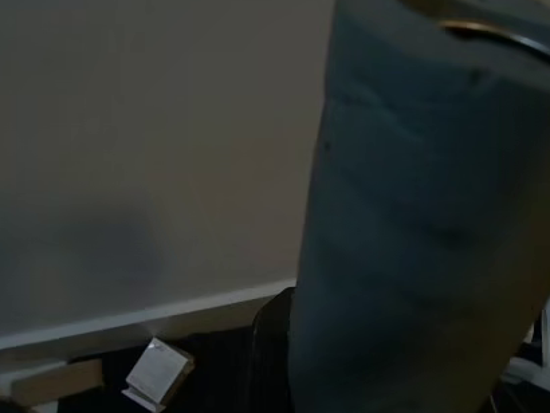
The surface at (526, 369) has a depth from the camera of 23.1 in.
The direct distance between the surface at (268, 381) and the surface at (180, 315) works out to 24.9 in.
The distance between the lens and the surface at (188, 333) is 28.0 in.
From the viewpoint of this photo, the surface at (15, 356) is 28.1 in away.
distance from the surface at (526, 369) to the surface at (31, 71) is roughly 21.9 in
